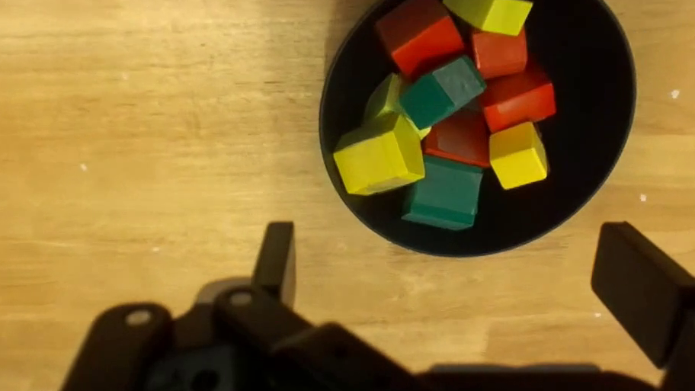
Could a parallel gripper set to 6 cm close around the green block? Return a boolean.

true

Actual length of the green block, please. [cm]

about 4.6 cm

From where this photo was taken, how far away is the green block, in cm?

about 30.4 cm

